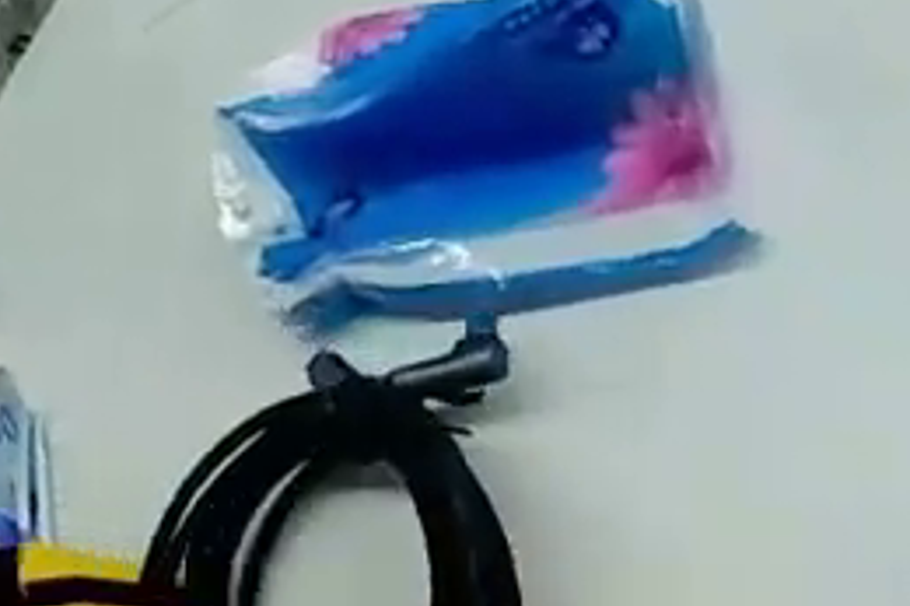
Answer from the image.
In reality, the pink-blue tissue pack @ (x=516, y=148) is 2.9 inches wide.
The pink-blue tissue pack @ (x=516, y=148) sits 6.8 inches from the camera.
